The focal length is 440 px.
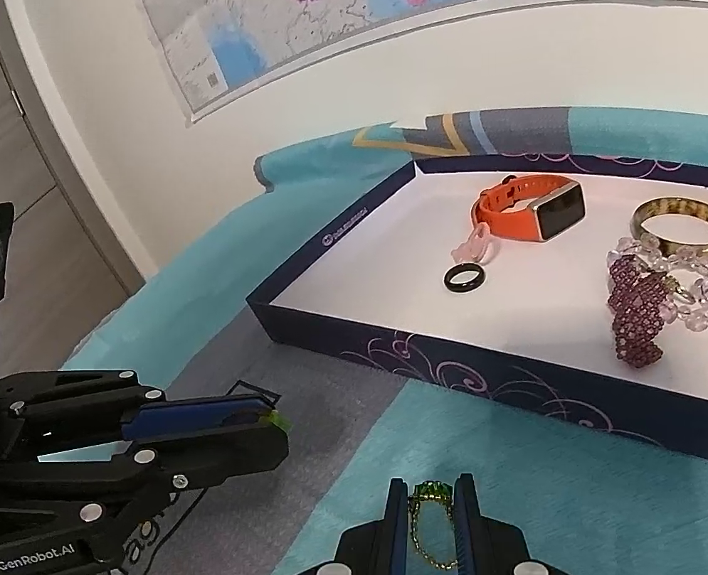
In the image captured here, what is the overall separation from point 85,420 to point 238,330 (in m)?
0.152

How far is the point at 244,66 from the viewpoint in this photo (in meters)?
0.543

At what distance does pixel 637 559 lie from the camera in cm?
8.8

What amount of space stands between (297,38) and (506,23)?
25.2 cm

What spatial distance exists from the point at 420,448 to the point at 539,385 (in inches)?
2.10

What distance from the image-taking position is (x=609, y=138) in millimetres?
287

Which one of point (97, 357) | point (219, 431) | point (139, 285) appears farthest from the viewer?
point (139, 285)

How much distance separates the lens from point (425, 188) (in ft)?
1.125

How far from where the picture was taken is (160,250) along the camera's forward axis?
123.8 cm

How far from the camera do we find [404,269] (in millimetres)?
264

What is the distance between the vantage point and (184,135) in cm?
75.1

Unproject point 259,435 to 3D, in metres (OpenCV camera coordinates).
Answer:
(-0.033, 0.047, 0.137)

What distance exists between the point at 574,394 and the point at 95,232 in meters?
1.444

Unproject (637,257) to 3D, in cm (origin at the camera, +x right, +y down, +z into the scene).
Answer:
(13.5, -2.1, 18.1)

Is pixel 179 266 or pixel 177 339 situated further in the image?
pixel 179 266

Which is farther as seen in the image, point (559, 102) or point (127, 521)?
point (559, 102)

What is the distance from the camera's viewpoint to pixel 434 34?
35.8 cm

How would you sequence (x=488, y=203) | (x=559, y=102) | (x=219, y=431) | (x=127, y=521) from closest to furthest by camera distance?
(x=127, y=521), (x=219, y=431), (x=488, y=203), (x=559, y=102)

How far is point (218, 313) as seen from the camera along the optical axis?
331 mm

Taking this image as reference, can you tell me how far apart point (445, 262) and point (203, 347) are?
0.578 ft

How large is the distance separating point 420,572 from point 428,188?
285 millimetres

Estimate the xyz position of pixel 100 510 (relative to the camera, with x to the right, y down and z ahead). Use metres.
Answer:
(-0.071, 0.053, 0.091)
